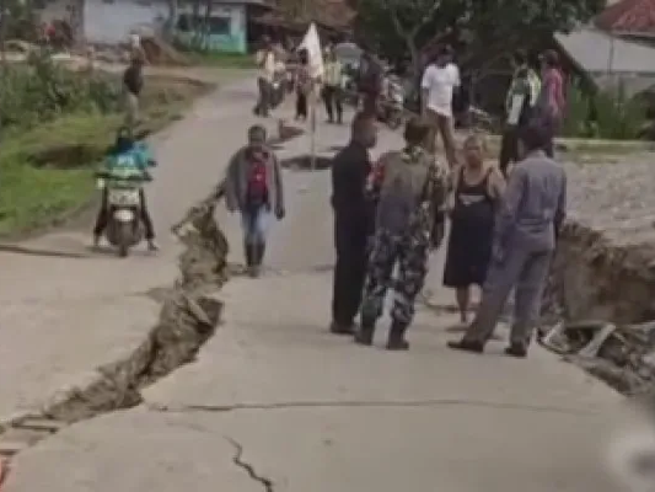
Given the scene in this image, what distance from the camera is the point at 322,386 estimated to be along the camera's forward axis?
389 inches

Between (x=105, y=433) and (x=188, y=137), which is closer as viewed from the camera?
(x=105, y=433)

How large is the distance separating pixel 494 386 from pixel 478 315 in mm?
1379

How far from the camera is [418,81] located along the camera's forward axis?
114 feet

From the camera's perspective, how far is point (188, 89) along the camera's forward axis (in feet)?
142

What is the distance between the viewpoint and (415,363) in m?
10.9

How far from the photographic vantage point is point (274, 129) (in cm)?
2980

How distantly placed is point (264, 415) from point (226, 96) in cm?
3162

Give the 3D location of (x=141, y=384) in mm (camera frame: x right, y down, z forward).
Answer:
(-1189, 886, 10180)

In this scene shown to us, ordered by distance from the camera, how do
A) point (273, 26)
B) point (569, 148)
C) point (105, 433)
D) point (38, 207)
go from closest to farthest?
point (105, 433)
point (38, 207)
point (569, 148)
point (273, 26)

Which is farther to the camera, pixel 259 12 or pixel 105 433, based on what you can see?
pixel 259 12

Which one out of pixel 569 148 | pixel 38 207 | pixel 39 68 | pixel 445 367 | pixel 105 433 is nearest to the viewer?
pixel 105 433

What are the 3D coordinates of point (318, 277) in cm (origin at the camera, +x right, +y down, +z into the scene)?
(-8, 31, 1556)

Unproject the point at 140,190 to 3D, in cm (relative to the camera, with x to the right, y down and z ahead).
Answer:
(-190, -57, 1612)

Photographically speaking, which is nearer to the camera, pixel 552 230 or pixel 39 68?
pixel 552 230

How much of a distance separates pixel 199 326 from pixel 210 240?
17.1ft

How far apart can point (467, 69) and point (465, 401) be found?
1150 inches

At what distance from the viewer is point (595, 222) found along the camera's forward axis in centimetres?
1568

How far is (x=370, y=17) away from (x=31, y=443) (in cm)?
3009

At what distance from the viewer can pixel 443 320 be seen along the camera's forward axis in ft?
44.1

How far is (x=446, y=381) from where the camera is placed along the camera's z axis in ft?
33.5

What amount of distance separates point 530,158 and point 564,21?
87.5 feet

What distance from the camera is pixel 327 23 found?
67819mm
